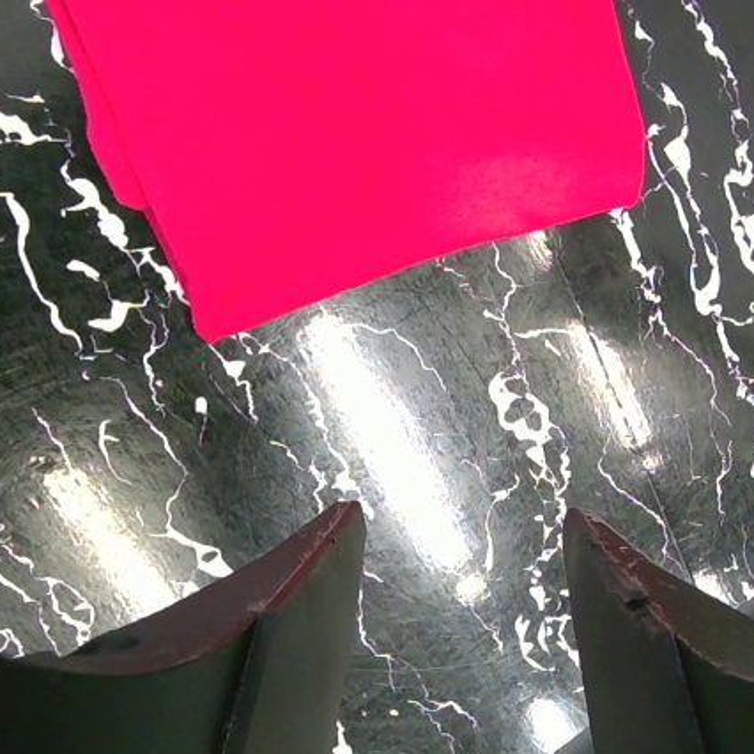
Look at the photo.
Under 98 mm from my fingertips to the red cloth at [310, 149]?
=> No
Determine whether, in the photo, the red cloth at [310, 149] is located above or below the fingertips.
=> Above
